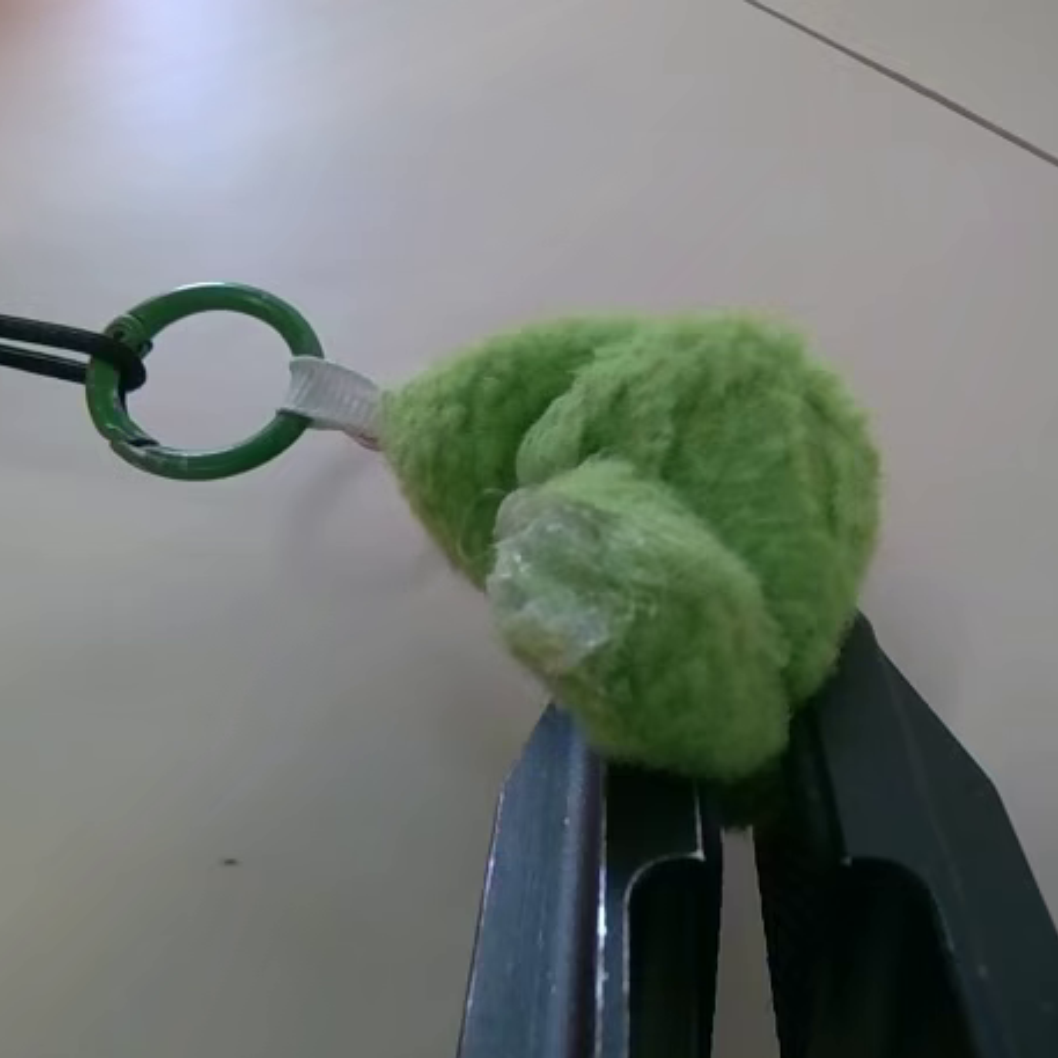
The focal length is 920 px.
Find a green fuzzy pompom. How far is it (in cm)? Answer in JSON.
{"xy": [647, 531], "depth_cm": 6.3}
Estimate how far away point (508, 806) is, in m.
0.066
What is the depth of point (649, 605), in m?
0.061
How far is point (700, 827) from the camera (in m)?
0.062
